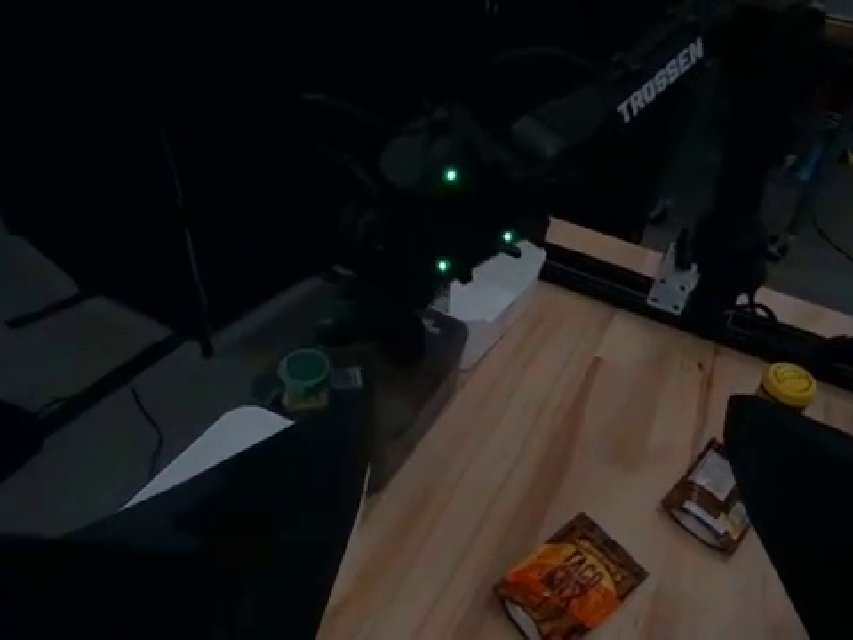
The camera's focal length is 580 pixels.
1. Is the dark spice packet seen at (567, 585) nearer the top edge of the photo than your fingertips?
No.
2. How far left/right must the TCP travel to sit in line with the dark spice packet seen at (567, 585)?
About 4.3 cm to the right, I think.
